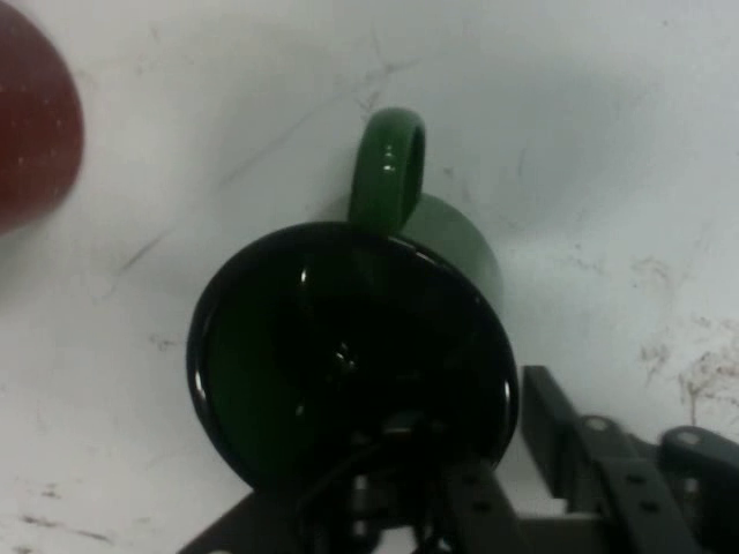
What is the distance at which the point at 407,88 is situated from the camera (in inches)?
9.67

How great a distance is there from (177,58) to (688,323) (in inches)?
8.24

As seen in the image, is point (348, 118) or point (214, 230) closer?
point (348, 118)

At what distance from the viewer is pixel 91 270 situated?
0.979ft

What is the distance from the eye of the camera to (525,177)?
0.247 metres

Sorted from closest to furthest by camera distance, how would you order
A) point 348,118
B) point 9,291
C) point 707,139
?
1. point 707,139
2. point 348,118
3. point 9,291

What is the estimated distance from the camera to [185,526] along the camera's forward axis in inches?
13.22

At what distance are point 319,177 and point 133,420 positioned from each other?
148mm

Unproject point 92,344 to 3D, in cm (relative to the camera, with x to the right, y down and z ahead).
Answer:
(-12.3, 3.0, 31.1)

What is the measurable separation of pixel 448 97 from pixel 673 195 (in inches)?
3.28

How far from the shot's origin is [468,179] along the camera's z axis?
25.2cm

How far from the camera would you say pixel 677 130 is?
0.232m

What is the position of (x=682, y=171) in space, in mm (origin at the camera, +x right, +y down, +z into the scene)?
(104, -35, 236)

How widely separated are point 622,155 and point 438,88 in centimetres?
6.7

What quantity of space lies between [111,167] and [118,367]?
0.297ft

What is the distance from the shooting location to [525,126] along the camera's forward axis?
241 millimetres

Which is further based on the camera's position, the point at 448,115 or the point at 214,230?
the point at 214,230

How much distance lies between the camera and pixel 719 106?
0.744 ft

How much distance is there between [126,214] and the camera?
28.6cm

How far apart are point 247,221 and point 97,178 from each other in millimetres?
64

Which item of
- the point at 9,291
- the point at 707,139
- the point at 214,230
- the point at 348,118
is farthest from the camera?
the point at 9,291

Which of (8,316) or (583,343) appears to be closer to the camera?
(583,343)

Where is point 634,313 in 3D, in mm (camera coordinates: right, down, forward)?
(96, 14, 255)
